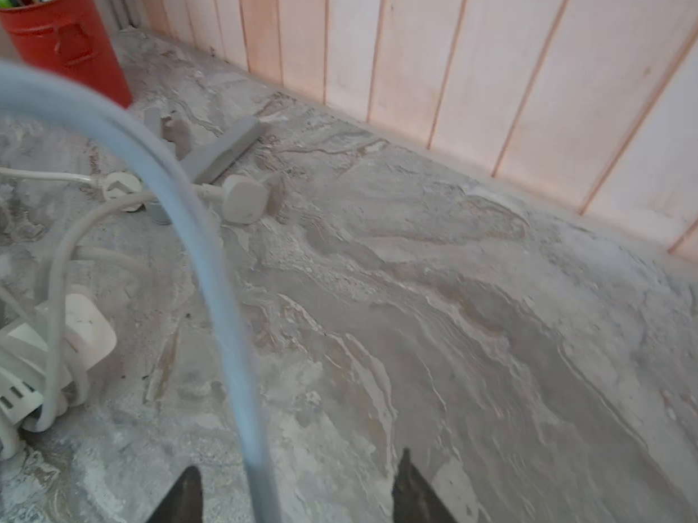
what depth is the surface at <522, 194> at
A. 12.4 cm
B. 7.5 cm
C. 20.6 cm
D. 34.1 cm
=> D
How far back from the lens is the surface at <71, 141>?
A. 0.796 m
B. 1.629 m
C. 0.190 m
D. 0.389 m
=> D
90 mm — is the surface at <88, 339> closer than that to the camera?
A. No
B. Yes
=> A
